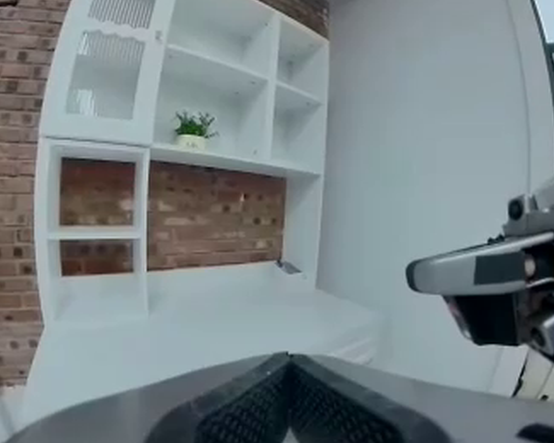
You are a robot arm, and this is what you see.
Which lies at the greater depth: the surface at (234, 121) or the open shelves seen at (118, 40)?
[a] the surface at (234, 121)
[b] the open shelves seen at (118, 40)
[a]

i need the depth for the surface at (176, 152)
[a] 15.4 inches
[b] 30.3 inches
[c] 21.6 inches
[b]

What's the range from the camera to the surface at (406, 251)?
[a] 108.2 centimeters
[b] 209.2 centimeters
[a]

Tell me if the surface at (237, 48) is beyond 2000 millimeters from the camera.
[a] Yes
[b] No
[b]

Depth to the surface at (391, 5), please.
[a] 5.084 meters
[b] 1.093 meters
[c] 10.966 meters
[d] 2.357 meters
[b]

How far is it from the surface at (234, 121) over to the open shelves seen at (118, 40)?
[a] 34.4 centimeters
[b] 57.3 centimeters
[b]

